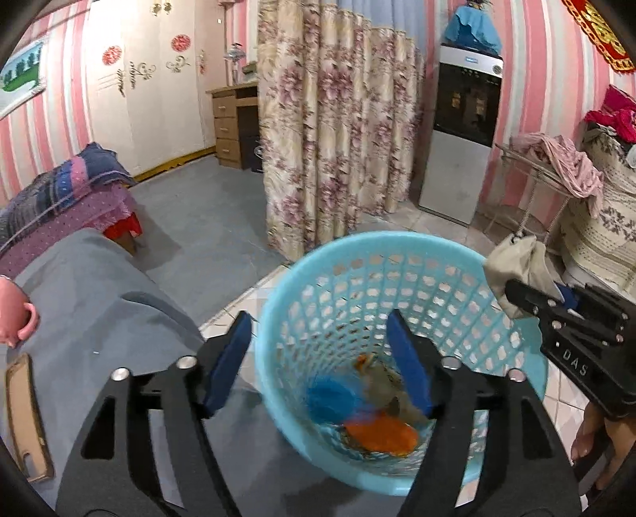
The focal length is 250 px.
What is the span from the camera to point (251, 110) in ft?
5.525

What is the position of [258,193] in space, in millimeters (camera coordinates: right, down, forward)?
(-392, -393, 1554)

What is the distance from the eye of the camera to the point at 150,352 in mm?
151

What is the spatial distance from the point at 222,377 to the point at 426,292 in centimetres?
27.1

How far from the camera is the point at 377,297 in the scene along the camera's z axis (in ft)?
0.991

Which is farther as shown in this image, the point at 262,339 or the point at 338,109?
the point at 338,109

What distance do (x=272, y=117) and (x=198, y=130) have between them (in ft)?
7.229

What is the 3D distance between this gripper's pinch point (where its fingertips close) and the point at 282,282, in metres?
0.081

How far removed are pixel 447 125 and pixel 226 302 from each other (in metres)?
1.356

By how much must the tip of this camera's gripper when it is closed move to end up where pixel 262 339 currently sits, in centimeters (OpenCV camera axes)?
(-3.8, 2.5, 3.1)

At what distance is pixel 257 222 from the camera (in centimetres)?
125.9

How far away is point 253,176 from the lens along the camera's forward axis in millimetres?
1803

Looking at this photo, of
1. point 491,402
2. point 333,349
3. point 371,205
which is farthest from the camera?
point 371,205

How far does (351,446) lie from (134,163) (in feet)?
8.752

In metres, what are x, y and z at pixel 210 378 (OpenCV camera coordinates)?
(-0.034, 0.040, 0.066)

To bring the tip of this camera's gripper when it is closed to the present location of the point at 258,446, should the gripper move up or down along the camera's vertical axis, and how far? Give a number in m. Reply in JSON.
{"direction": "down", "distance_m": 0.080}

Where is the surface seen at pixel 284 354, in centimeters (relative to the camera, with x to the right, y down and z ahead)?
(-2.8, 8.3, 18.9)

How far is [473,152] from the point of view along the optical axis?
1.038m

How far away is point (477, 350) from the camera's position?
22.9cm

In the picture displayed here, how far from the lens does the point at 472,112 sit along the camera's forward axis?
36.98 inches

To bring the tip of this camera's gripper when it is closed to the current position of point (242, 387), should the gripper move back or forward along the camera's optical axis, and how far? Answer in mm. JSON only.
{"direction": "forward", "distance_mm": 30}

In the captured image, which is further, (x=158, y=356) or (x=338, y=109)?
(x=338, y=109)

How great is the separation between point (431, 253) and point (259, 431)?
0.243m

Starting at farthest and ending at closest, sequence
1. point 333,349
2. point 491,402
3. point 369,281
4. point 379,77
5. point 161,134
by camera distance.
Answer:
point 161,134, point 379,77, point 333,349, point 369,281, point 491,402

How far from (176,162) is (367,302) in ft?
8.690

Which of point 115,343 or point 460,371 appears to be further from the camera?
point 115,343

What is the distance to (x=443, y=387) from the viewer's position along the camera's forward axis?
6.5 cm
